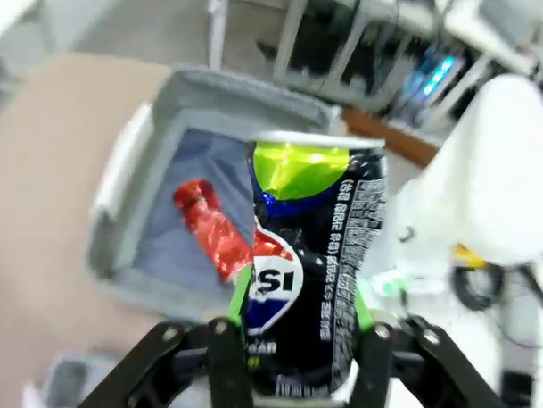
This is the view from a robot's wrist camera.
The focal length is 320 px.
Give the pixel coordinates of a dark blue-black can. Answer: (312, 262)
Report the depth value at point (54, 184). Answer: Maybe 0.390 m.
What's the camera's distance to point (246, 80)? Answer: 0.397 m from the camera.
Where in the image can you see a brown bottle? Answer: This photo doesn't show any brown bottle.
